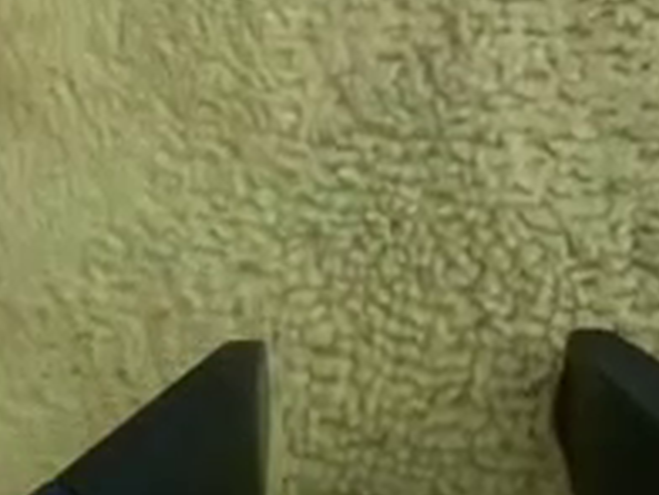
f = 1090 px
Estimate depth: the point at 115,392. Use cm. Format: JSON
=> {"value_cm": 12.2}
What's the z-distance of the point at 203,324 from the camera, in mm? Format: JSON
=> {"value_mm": 121}
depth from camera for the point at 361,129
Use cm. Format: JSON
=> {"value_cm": 12.0}
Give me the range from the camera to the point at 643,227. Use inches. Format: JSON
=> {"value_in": 4.2}
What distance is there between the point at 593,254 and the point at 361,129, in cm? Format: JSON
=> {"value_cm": 2.9}
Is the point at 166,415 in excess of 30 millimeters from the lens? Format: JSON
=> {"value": true}
